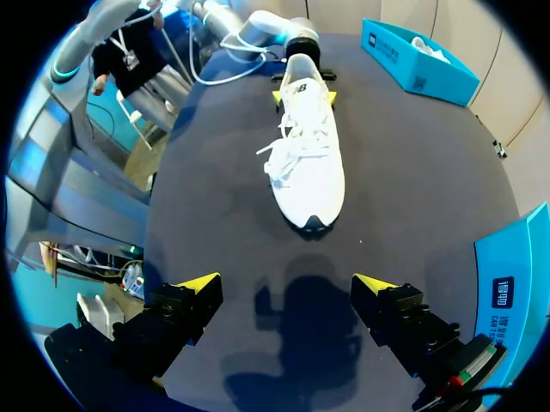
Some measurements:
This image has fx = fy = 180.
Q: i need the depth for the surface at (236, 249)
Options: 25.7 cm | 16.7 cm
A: 25.7 cm
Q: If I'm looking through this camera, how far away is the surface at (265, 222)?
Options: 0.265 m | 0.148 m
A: 0.265 m
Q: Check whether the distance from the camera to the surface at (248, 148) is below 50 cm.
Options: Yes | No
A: Yes
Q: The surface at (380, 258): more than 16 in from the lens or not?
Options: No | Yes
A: No
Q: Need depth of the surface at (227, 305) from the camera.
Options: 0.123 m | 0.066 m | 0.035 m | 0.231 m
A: 0.231 m
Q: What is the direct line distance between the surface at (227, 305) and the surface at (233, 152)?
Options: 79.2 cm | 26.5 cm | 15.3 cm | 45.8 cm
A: 26.5 cm
